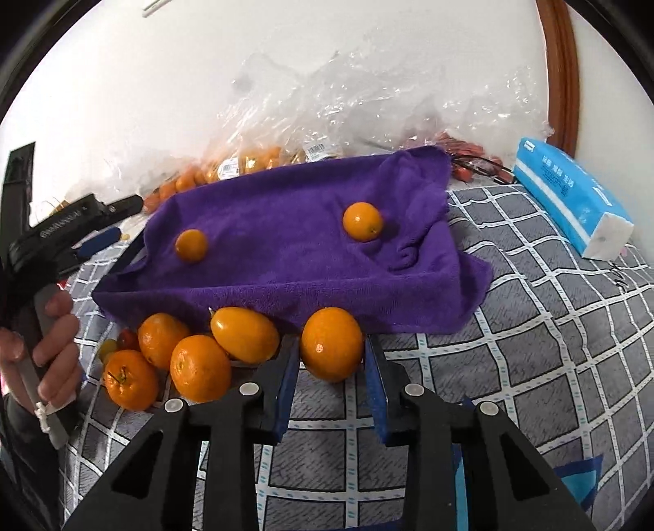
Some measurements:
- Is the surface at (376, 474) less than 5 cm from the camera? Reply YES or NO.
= NO
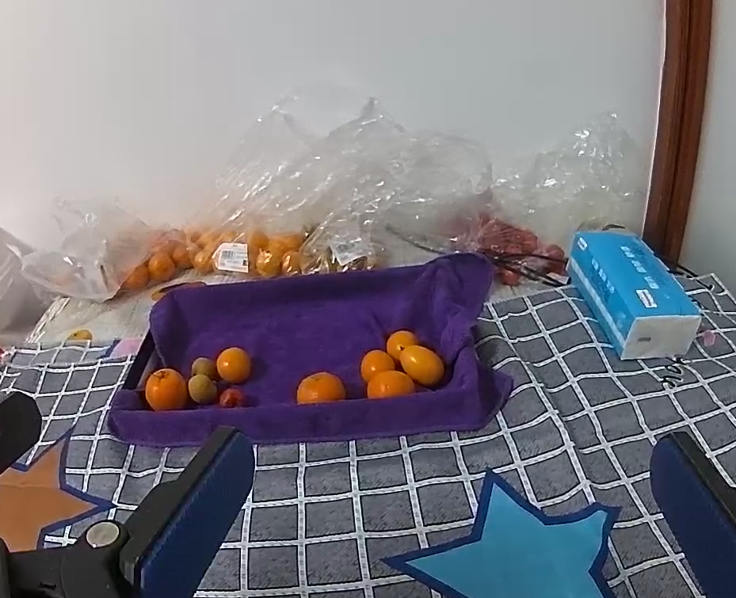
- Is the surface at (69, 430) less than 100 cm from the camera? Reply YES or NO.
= YES
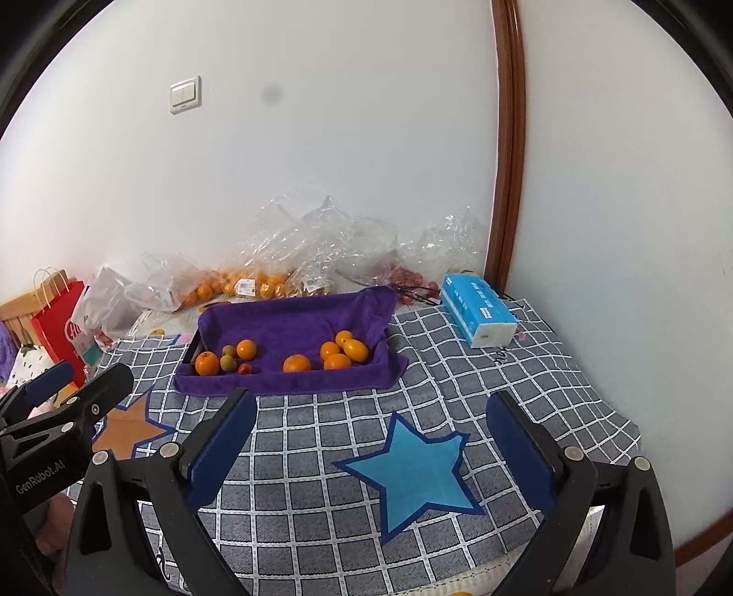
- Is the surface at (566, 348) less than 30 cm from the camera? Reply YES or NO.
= NO
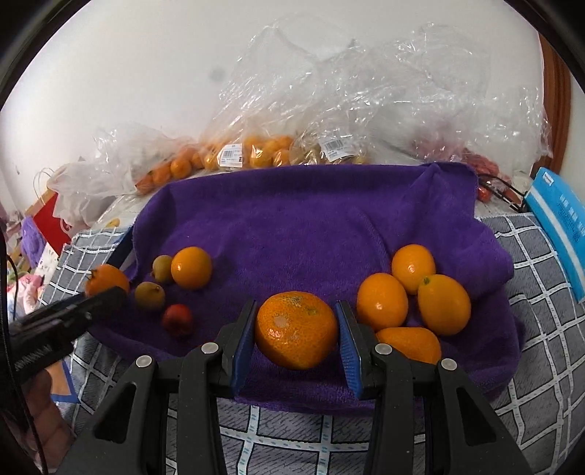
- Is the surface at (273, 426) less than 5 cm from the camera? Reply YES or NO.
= NO
